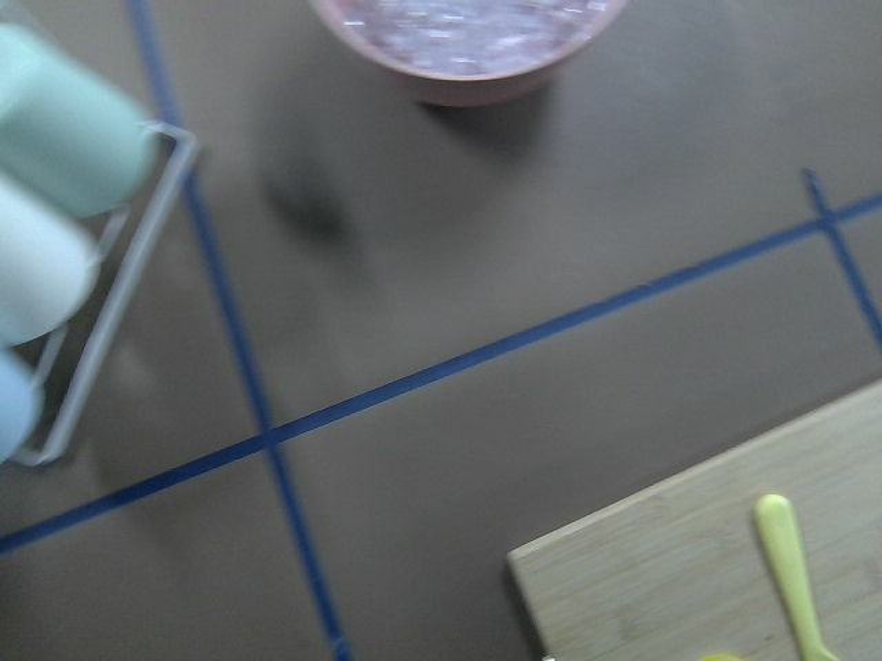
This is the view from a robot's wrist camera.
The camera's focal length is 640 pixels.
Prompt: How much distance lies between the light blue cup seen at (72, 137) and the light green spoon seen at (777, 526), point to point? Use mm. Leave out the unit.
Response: 447

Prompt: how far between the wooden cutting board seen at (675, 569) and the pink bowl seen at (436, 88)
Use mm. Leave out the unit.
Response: 327

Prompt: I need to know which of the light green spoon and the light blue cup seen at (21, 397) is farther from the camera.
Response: light green spoon

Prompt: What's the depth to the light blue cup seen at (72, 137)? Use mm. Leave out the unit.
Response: 299

